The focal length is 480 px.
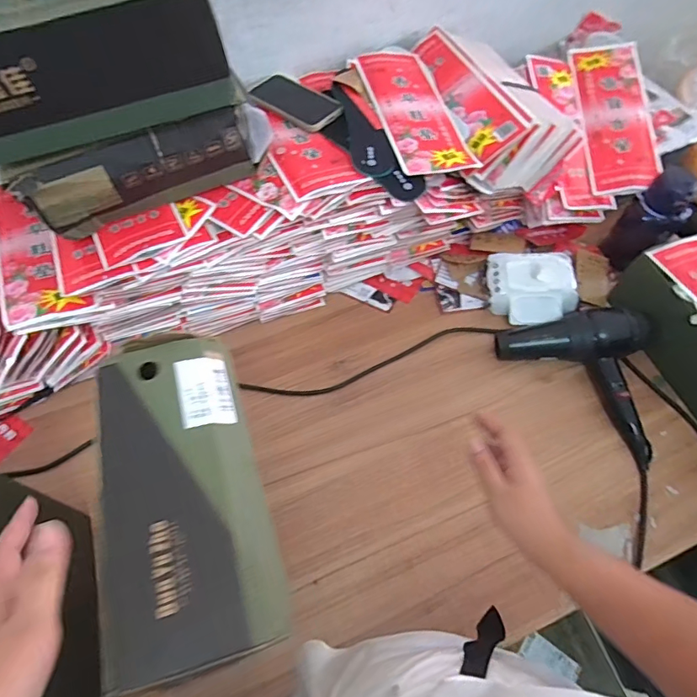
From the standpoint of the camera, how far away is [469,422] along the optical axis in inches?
29.64

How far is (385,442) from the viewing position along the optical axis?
0.747m

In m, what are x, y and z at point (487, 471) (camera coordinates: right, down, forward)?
(0.133, 0.117, 0.453)

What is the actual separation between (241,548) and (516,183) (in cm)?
72.0

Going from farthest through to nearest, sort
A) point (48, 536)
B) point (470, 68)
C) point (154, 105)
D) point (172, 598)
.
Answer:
1. point (470, 68)
2. point (154, 105)
3. point (172, 598)
4. point (48, 536)

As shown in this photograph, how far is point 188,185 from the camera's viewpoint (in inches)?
27.15

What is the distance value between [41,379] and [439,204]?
2.252ft

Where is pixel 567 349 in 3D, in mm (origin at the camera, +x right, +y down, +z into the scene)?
(350, 2, 759)

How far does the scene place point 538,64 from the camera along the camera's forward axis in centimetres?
85.4

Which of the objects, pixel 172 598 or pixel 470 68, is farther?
pixel 470 68

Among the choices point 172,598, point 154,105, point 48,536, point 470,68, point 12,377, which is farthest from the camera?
point 470,68

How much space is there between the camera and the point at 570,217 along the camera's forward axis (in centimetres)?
84.3

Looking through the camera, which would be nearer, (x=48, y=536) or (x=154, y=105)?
(x=48, y=536)

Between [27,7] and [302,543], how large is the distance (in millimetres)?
684

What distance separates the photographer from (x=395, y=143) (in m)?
0.722

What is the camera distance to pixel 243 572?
0.352 meters

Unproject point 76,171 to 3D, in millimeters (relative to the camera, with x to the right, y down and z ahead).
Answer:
(-330, -215, 576)

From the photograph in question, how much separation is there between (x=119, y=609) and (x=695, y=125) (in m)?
1.175

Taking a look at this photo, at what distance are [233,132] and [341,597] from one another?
2.064 feet

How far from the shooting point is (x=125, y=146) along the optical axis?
58.2 cm

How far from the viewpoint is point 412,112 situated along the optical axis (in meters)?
0.753

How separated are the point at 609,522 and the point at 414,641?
15.40 inches

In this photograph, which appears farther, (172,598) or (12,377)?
(12,377)
